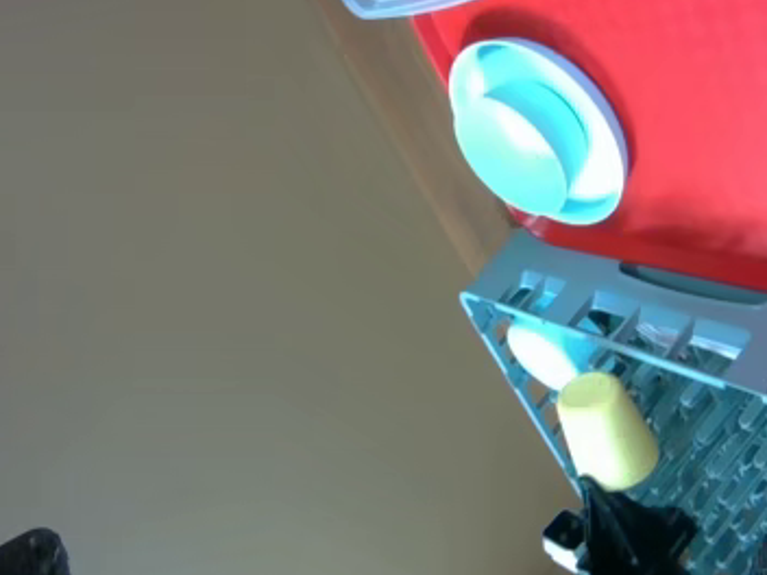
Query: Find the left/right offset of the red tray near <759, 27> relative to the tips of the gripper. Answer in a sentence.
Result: The left/right gap between the gripper fingers and the red tray near <759, 27> measures 19.8 centimeters right.
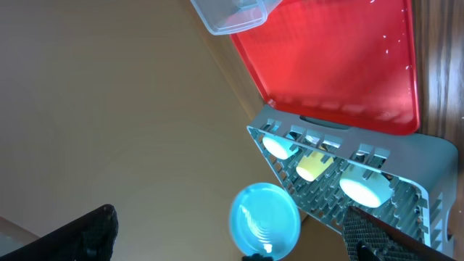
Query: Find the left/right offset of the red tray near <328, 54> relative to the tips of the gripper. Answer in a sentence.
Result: The left/right gap between the gripper fingers and the red tray near <328, 54> measures 18.6 centimeters right.
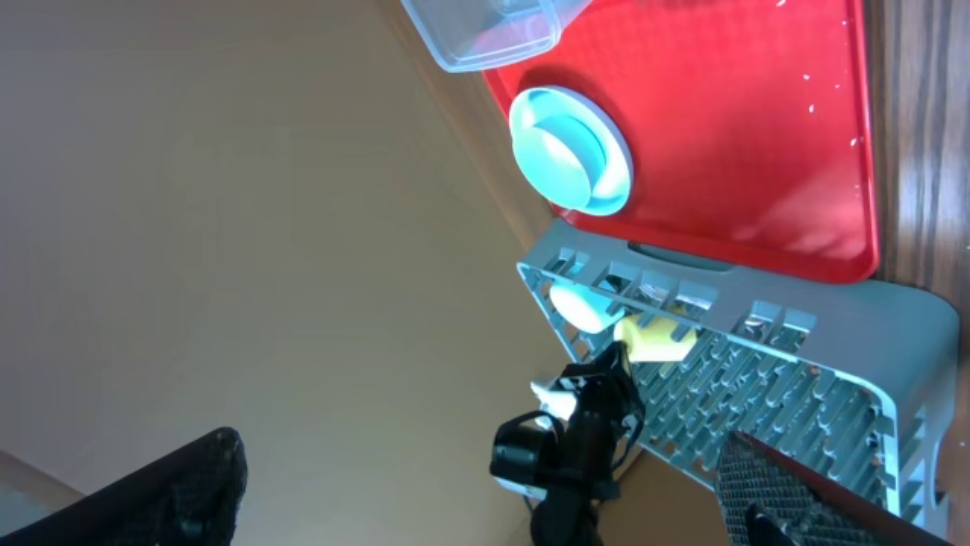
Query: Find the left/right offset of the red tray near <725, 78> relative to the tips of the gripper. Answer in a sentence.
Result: The left/right gap between the gripper fingers and the red tray near <725, 78> measures 19.8 centimeters right.
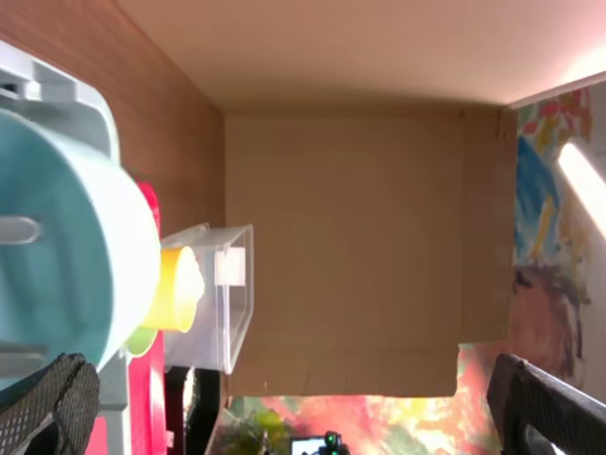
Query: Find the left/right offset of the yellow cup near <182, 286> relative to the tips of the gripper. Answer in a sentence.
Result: The left/right gap between the gripper fingers and the yellow cup near <182, 286> measures 9.5 centimeters left.
